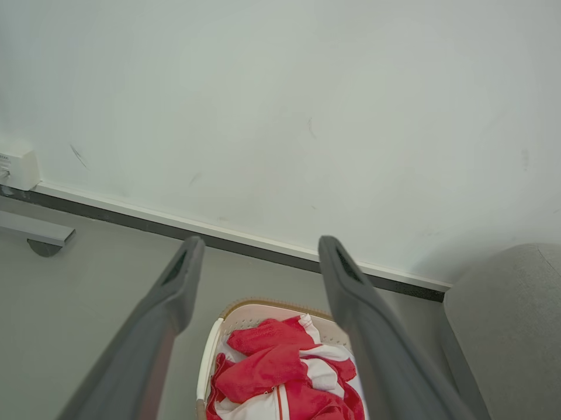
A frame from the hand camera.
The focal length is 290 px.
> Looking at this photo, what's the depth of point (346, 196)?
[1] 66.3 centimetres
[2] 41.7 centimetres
[1] 66.3 centimetres
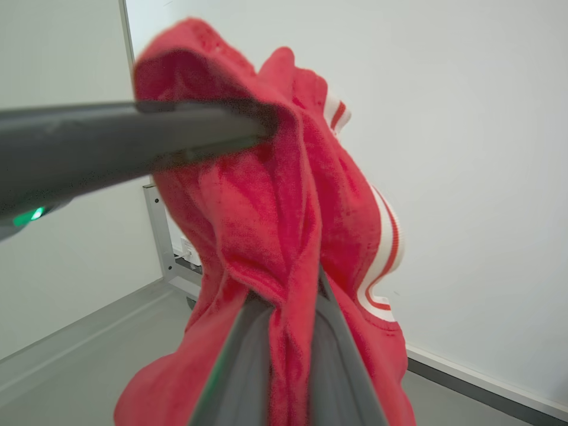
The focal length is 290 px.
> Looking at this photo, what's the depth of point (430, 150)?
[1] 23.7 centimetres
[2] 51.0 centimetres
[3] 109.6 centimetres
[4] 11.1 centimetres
[2] 51.0 centimetres
